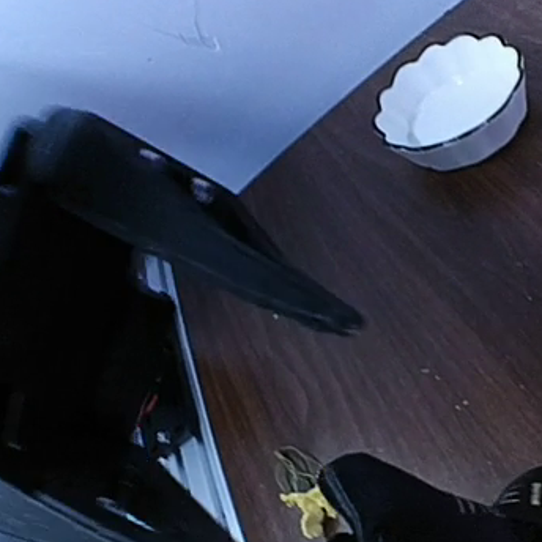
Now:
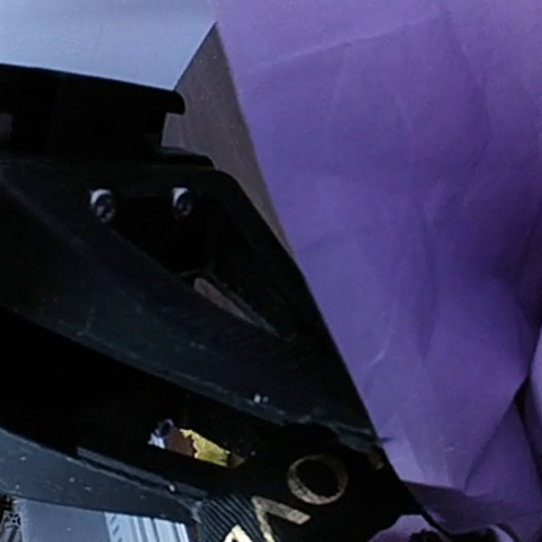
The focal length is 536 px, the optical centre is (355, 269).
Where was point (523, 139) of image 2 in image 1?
out of view
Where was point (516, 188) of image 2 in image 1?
out of view
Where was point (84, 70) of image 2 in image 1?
[162, 142]
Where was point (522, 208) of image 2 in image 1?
out of view
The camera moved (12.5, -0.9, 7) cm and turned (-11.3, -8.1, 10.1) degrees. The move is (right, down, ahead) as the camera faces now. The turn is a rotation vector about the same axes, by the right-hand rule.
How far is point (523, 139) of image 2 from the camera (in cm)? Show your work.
Same point in image 1: out of view, so can't triangulate
Estimated depth: about 9.8 cm
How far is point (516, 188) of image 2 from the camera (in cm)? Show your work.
Same point in image 1: out of view, so can't triangulate
Estimated depth: about 9.9 cm
